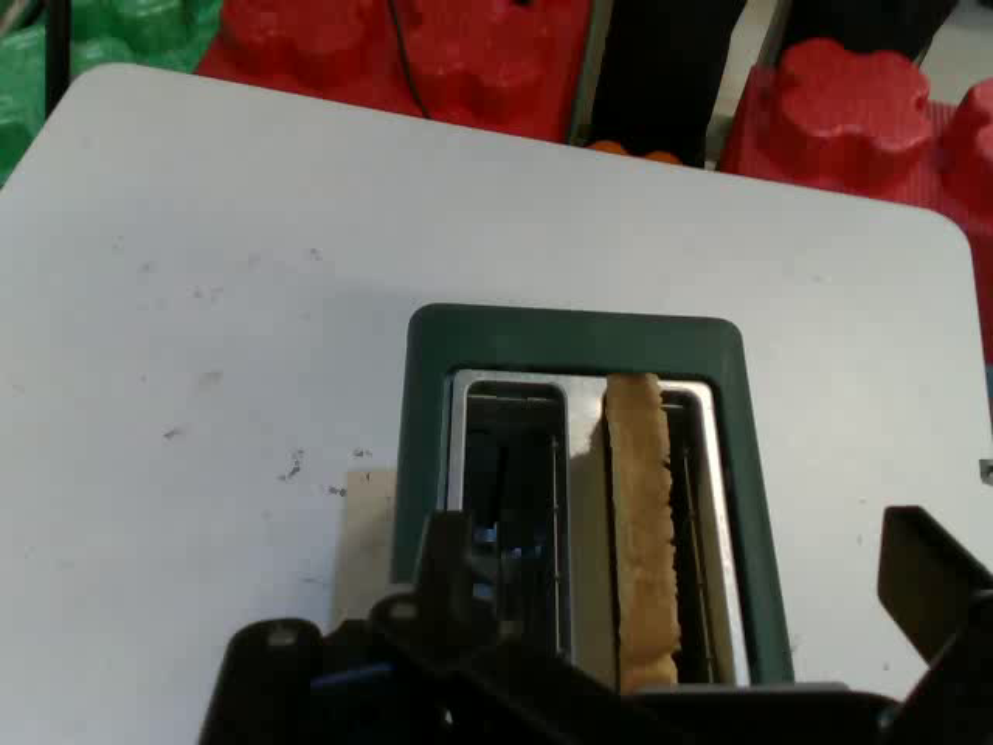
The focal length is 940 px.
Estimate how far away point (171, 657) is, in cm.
42.9
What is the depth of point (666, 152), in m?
1.120
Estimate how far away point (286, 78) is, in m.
0.806
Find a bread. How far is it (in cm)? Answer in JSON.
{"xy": [636, 418], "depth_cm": 27.1}
